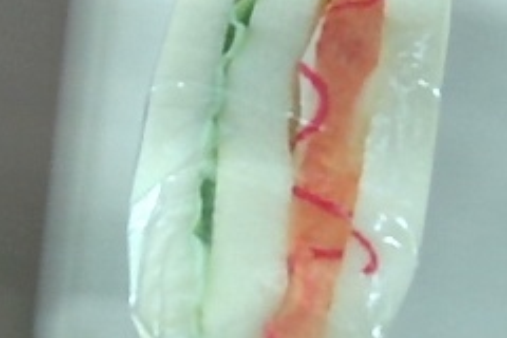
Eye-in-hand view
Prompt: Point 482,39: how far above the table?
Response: 0.0 centimeters

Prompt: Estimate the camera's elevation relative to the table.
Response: 26.8 centimeters

